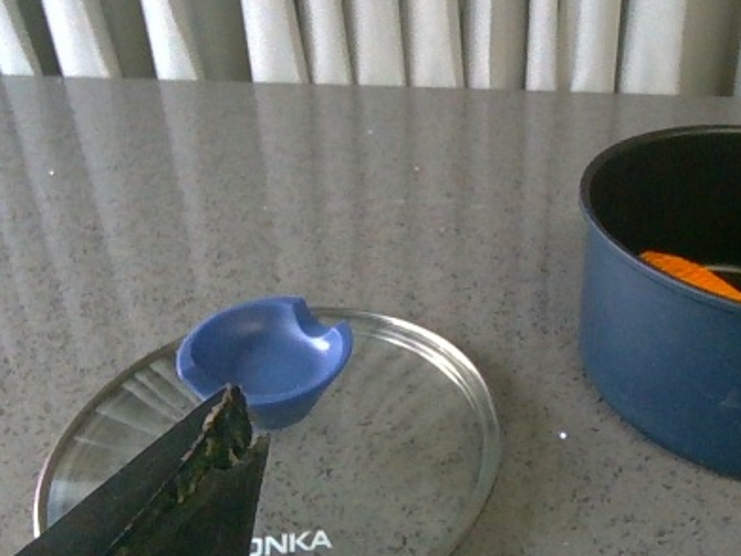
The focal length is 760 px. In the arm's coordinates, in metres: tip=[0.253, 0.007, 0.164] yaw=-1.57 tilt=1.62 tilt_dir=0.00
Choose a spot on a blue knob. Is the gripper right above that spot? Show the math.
Blue knob: pixel (267, 356)
Spot straight below the gripper: below the image
Gap right in the image ~ -0.087 m
Gap up in the image ~ 0.153 m
Image right, in the arm's axes = (cos(yaw), sin(yaw)) = (cos(-1.57), sin(-1.57)) = (0.001, -1.000)
Image up, in the arm's axes = (-sin(yaw), cos(yaw)) = (1.000, 0.001)
Move = gap right * image right + gap up * image up = -0.087 * (0.001, -1.000) + 0.153 * (1.000, 0.001) = (0.153, 0.087) m
New position = tip + move = (0.253, 0.007) + (0.153, 0.087) = (0.406, 0.094) m
Distance to move = sqrt(0.153**2 + 0.087**2) = 0.176 m
Lined up (within 0.02 m)? 0.176 >= 0.02, so no
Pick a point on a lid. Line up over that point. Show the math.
Lid: pixel (371, 473)
Spot straight below the gripper: below the image
Gap right in the image ~ -0.047 m
Gap up in the image ~ 0.136 m
Image right, in the arm's axes = (cos(yaw), sin(yaw)) = (cos(-1.57), sin(-1.57)) = (0.001, -1.000)
Image up, in the arm's axes = (-sin(yaw), cos(yaw)) = (1.000, 0.001)
Move = gap right * image right + gap up * image up = -0.047 * (0.001, -1.000) + 0.136 * (1.000, 0.001) = (0.136, 0.047) m
New position = tip + move = (0.253, 0.007) + (0.136, 0.047) = (0.389, 0.054) m
Distance to move = sqrt(0.136**2 + 0.047**2) = 0.144 m
Lined up before moving (within 0.02 m)? 0.144 >= 0.02, so no
